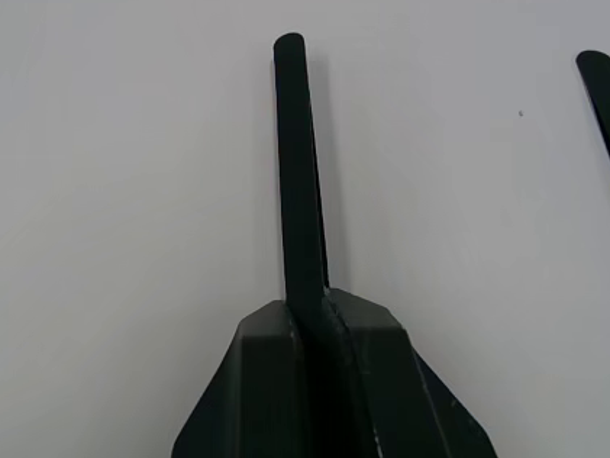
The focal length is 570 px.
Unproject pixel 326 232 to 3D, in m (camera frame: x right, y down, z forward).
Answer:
(0.004, 0.001, 0.114)

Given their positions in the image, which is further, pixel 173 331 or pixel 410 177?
pixel 410 177

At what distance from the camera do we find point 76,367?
0.318 feet

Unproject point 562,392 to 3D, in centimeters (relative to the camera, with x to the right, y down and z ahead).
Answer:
(4.3, 2.7, 9.8)

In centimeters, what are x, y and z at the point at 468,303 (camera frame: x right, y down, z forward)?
(3.0, 1.4, 10.7)

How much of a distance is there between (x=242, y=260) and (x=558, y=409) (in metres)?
0.060

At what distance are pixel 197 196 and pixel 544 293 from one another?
0.231 ft

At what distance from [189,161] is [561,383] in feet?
0.277

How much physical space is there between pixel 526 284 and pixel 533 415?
0.085ft

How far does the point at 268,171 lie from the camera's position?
124mm

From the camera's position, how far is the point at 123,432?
0.090 metres

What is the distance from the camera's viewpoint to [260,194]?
12.0cm

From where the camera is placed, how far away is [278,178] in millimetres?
122

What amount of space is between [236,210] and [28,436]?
5.7cm

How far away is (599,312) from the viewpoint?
0.108 metres

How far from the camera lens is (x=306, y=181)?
120 millimetres

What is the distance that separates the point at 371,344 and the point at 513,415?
0.123 feet

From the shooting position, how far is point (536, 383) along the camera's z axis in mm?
98

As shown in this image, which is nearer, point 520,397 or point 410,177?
point 520,397

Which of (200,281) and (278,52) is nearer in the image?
(200,281)

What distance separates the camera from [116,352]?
0.323 feet
